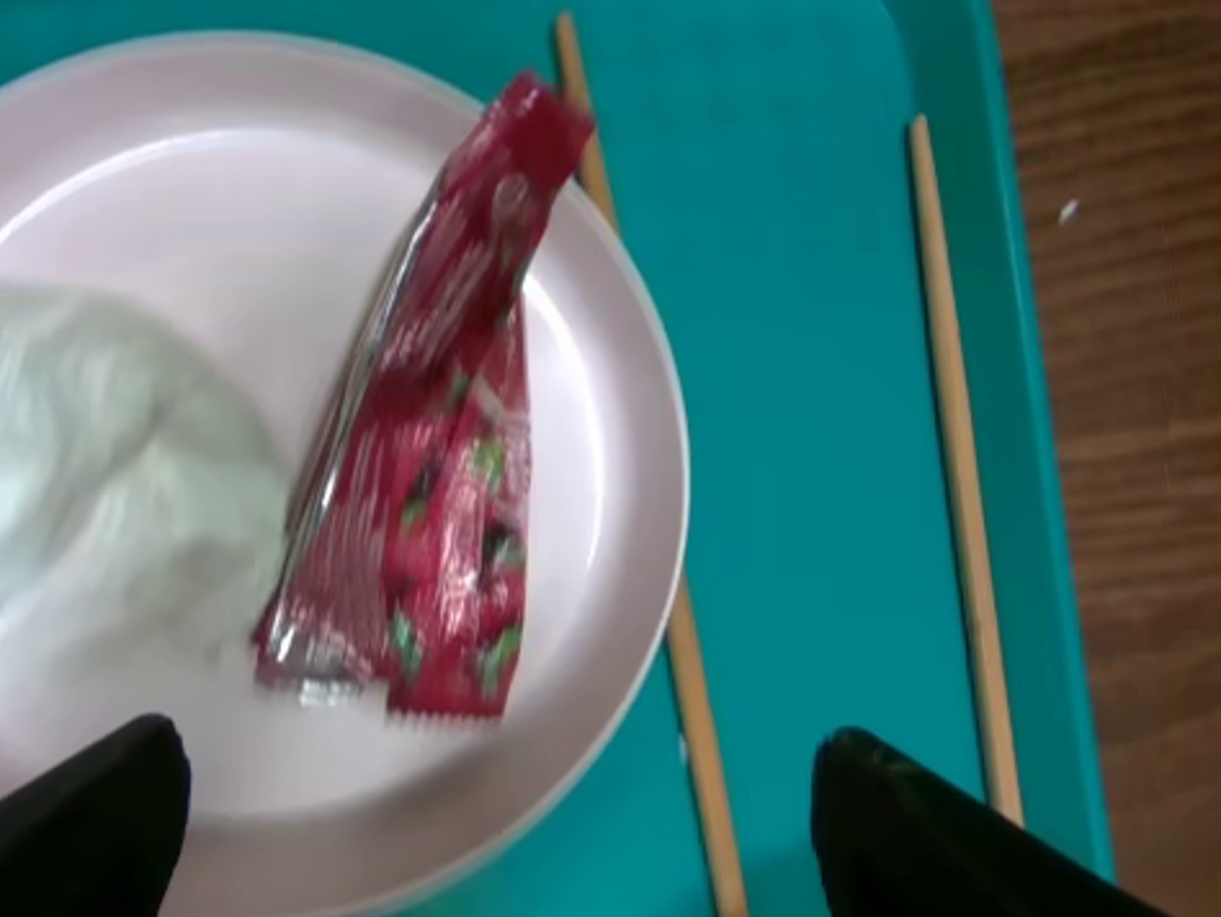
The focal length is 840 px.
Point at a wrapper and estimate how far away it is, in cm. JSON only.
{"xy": [395, 609], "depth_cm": 18.0}
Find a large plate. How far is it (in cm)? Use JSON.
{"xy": [189, 176], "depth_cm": 18.4}
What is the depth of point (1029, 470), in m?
0.221
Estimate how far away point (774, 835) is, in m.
0.220
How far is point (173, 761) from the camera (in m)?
0.092
